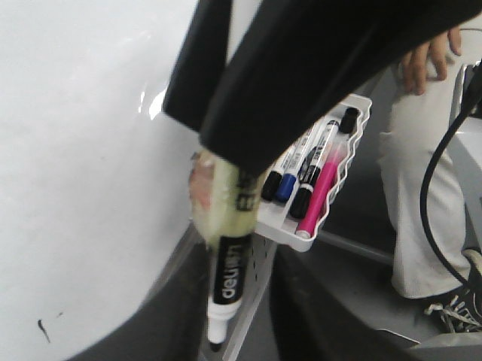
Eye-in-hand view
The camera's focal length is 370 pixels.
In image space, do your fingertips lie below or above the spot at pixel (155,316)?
above
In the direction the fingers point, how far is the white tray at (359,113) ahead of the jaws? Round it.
16 inches
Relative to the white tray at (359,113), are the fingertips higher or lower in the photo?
lower
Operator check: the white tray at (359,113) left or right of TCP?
right
